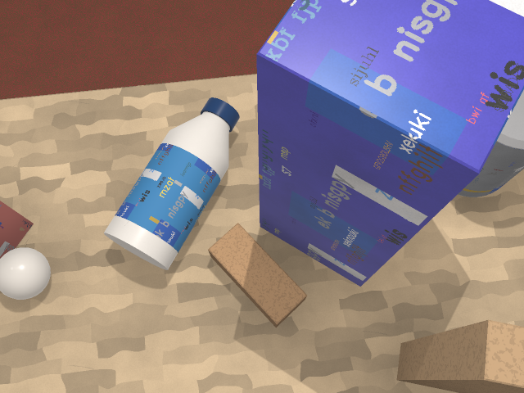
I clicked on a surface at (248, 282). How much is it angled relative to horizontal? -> roughly 0 degrees
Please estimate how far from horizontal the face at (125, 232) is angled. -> roughly 13 degrees
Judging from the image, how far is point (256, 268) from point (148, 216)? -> roughly 3.5 in
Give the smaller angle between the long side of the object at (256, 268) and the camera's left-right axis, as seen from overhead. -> roughly 47 degrees
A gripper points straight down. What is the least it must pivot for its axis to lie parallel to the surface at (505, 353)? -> roughly 90 degrees
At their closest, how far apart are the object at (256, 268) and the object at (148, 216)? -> roughly 0.8 in
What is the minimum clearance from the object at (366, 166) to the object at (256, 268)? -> roughly 0.6 in
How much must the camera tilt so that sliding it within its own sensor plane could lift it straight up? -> roughly 72 degrees
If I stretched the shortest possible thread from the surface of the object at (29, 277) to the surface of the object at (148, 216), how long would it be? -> roughly 2.0 in
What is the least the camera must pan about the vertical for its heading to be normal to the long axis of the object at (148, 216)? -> roughly 62 degrees
